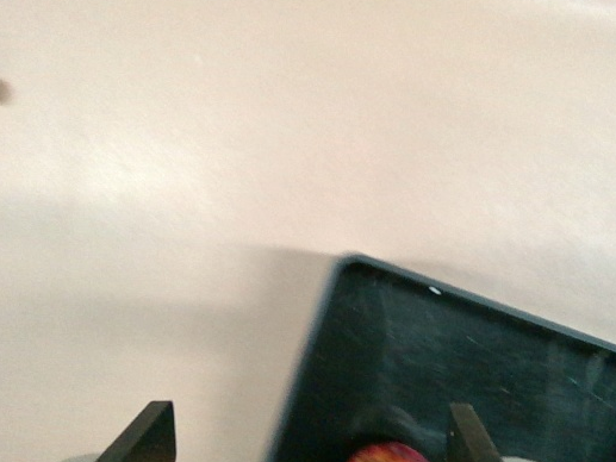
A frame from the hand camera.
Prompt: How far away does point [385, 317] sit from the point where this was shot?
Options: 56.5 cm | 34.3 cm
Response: 34.3 cm

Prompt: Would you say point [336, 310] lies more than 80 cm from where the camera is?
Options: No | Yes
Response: No

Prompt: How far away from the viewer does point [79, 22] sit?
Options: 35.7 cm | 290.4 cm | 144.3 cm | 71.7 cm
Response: 35.7 cm

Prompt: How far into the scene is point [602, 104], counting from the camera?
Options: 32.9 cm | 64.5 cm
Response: 32.9 cm

